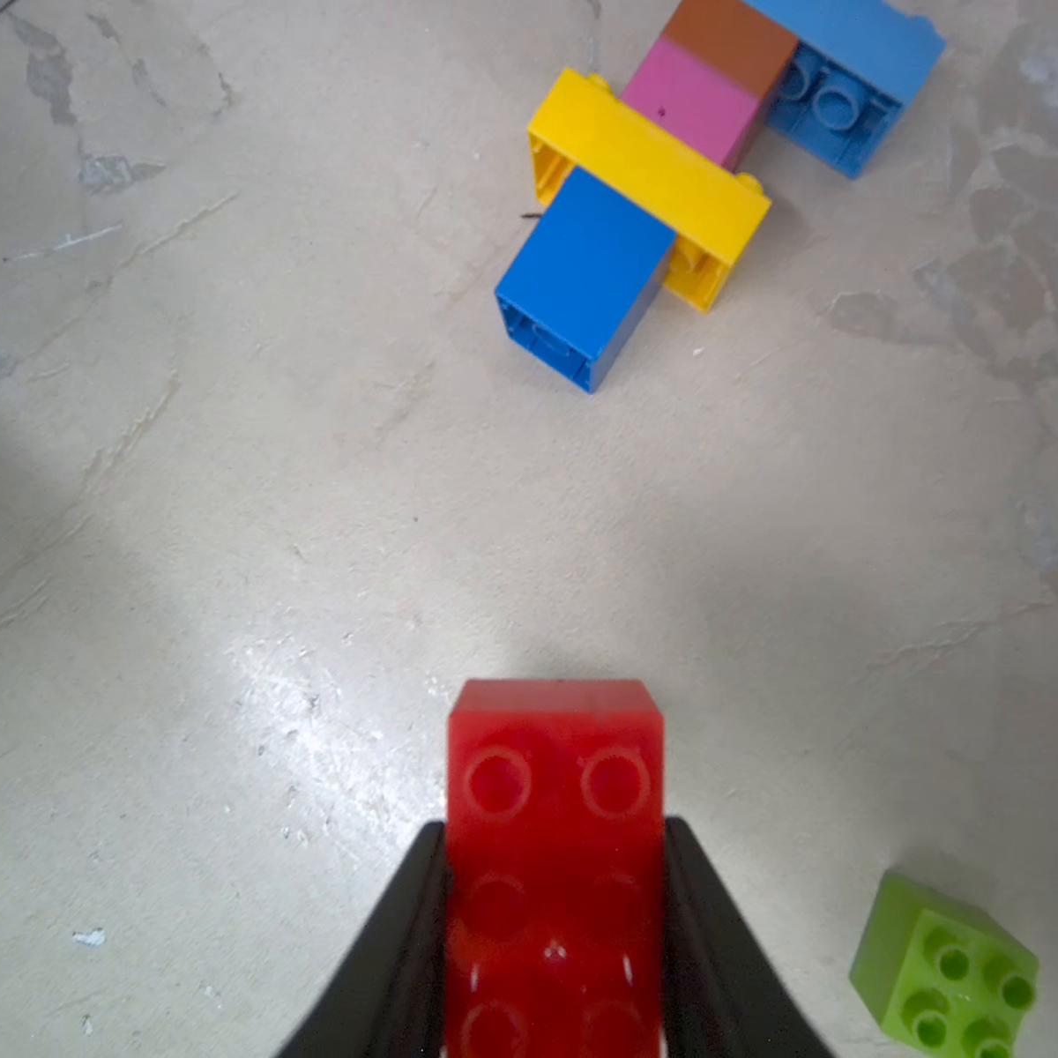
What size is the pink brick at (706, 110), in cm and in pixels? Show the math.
Physical size ~ 3.4 cm
Edges: (640, 66), (750, 139)
Apparent size = sqrt((750 - 640)**2 + (139 - 66)**2) = 132 px
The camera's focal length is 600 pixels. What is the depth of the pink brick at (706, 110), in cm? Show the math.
Distance from the camera = focal length * physical size / apparent size = 600 * 3.4 / 132 = 15.5 cm
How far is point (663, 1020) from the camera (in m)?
0.084
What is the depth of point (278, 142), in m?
0.192
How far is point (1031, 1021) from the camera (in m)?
0.170
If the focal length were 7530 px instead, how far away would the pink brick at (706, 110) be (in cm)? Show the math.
Distance from the camera = focal length * physical size / apparent size = 7530 * 3.4 / 132 = 194.0 cm
